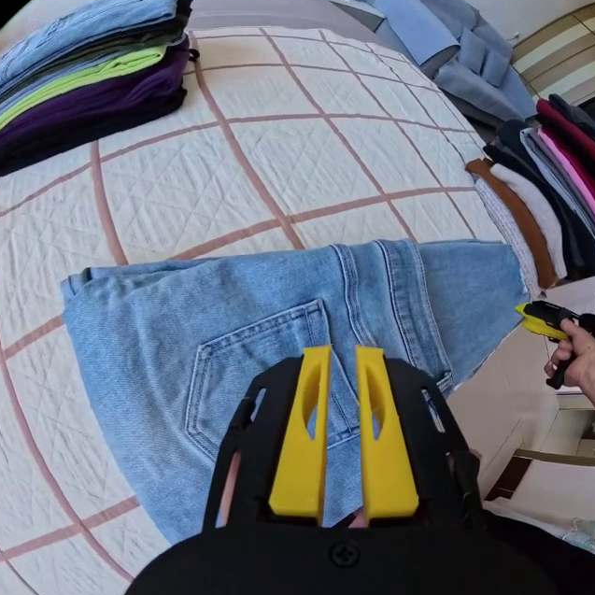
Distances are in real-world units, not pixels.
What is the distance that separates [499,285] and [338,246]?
1.389ft

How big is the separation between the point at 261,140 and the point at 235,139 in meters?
0.04

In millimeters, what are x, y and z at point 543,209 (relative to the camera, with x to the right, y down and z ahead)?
(585, -260, 455)

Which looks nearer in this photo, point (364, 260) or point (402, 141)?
point (364, 260)

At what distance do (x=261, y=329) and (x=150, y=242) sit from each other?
0.614 ft

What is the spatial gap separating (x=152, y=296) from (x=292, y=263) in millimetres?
143

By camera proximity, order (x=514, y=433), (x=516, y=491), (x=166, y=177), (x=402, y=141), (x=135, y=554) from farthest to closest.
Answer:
1. (x=514, y=433)
2. (x=516, y=491)
3. (x=402, y=141)
4. (x=166, y=177)
5. (x=135, y=554)

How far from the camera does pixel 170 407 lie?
0.721ft

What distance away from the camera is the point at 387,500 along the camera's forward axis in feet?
0.17

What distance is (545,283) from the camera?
52.0 centimetres

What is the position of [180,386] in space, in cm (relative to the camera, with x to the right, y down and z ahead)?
(-11.4, 7.9, 22.8)

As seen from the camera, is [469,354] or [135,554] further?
[469,354]

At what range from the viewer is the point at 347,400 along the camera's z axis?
10.19 inches

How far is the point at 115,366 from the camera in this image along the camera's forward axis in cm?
20.6

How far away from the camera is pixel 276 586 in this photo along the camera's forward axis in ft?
0.10

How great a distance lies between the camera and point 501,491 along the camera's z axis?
1033 millimetres

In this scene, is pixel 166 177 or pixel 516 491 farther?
pixel 516 491

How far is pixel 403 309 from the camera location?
12.23 inches

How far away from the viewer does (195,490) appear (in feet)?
0.66

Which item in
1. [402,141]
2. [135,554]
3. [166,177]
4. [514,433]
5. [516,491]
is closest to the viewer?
[135,554]

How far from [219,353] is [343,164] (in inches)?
15.35

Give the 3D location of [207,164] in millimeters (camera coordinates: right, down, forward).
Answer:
(-137, -202, 368)

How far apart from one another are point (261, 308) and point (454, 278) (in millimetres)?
348
